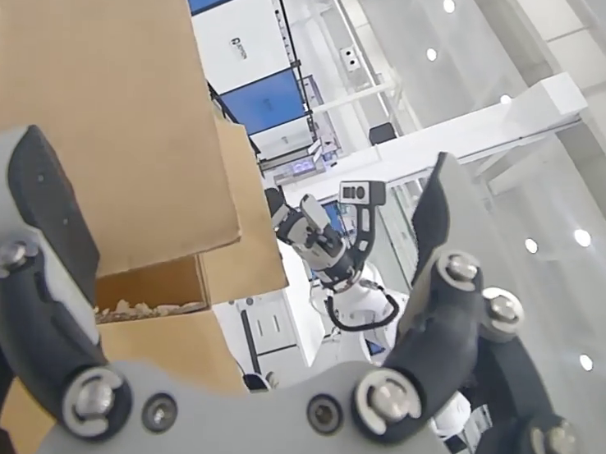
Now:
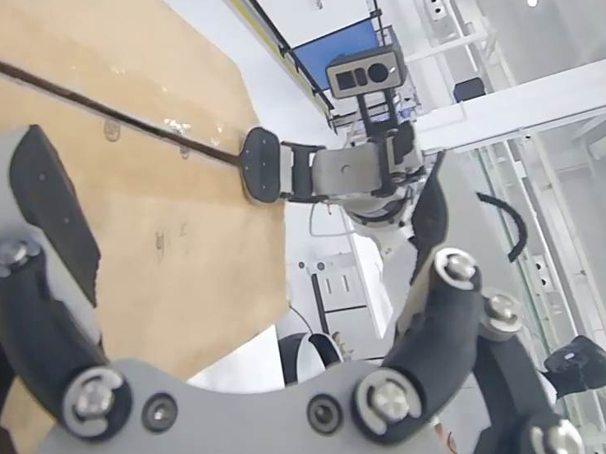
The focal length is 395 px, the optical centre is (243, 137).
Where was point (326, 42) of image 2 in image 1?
[251, 89]
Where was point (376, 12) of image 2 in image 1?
[296, 63]
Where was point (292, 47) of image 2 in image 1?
[219, 93]
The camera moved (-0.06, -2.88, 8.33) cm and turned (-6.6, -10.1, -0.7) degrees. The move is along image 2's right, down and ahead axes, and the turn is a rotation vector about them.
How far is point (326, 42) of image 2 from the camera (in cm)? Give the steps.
Match in image 1: (251, 89)
Lens distortion: small
With the camera's turn undone = (251, 89) rotated by (6.6, 10.1, 0.7) degrees = (324, 41)
Disparity in x = 324 - 326 = -2 px, too small to triangulate
Estimated depth ≈ 437.2 cm
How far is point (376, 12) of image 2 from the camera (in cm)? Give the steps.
Match in image 1: (296, 63)
Lens distortion: small
With the camera's turn undone = (296, 63) rotated by (6.6, 10.1, 0.7) degrees = (373, 12)
Disparity in x = 373 - 376 = -3 px, too small to triangulate
Estimated depth ≈ 397.3 cm
